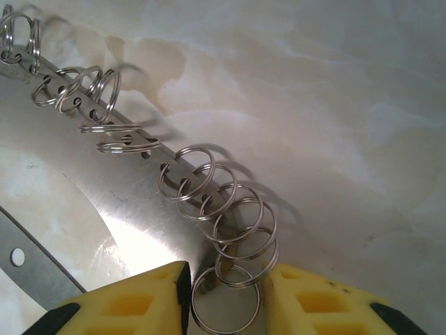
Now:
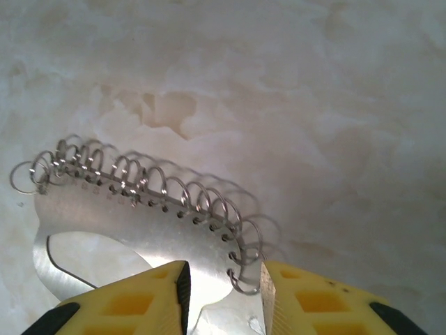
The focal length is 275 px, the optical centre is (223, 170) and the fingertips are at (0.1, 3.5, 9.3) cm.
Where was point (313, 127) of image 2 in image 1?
[360, 121]
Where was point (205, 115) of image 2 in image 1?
[197, 81]
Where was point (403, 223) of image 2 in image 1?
out of view
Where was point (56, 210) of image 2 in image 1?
out of view
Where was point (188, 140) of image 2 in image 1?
[168, 115]
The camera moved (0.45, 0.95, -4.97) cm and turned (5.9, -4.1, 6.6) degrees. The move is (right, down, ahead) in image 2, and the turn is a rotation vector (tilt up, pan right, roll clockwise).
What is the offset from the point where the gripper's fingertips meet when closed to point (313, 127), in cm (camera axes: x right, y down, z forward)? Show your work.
In image 1: (360, 121)
Lens distortion: small
With the camera's turn undone = (360, 121) rotated by (-5.9, 4.1, -6.6) degrees = (378, 132)
Parallax in x = 378 − 313 = 65 px
Pixels from centre = 378 − 223 = 155 px
Depth = (focal length × move right − pixels from centre × move ahead) / parallax = (275 × 0.45 − 155 × (-4.97)) / 65 = (123.75 − (-770.35)) / 65 = 894.1 / 65 = 13.8 cm
Right of the camera = (x − centre x) × depth / focal length = (313 − 223) × 13.8 / 275 = 4.5 cm
Down from the camera = (y − centre y) × depth / focal length = (127 − 170) × 13.8 / 275 = -2.2 cm
From the fingertips = (right, down, depth) − fingertips = (4.5, -2.2, 13.8) − (0.1, 3.5, 9.3) = (4.4, -5.7, 4.5) cm
Between the fingers? no
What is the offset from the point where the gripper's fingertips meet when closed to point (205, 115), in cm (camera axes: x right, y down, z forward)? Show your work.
In image 1: (197, 81)
Lens distortion: small
With the camera's turn undone = (197, 81) rotated by (-5.9, 4.1, -6.6) degrees = (209, 114)
Parallax in x = 209 − 205 = 4 px, too small to triangulate
Depth by eye ≈ 16.0 cm
Right of the camera = (x − centre x) × depth / focal length = (205 − 223) × 16.0 / 275 = -1.0 cm
Down from the camera = (y − centre y) × depth / focal length = (115 − 170) × 16.0 / 275 = -3.2 cm
From the fingertips = (right, down, depth) − fingertips = (-1.0, -3.2, 16.0) − (0.1, 3.5, 9.3) = (-1.1, -6.7, 6.7) cm
Between the fingers? no
